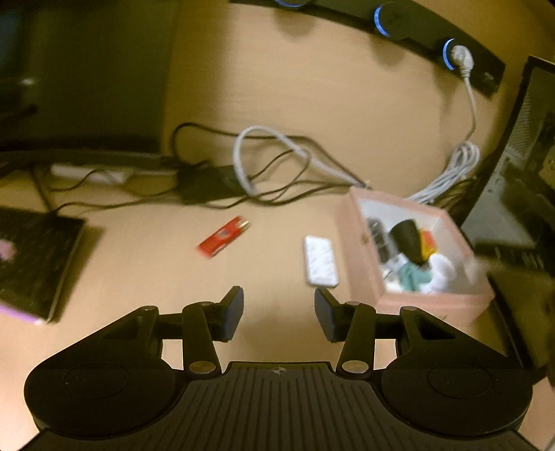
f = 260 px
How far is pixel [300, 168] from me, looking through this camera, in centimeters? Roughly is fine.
Looks like 45 centimeters.
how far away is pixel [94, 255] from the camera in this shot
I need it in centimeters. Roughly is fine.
About 26 centimeters.
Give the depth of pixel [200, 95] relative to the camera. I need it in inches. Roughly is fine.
Its depth is about 14 inches.
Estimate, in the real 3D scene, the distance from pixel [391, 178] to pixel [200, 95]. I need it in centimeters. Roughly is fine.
approx 37 centimeters
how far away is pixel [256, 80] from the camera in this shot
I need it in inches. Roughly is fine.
It's about 14 inches away.
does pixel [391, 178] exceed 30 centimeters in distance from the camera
Yes.
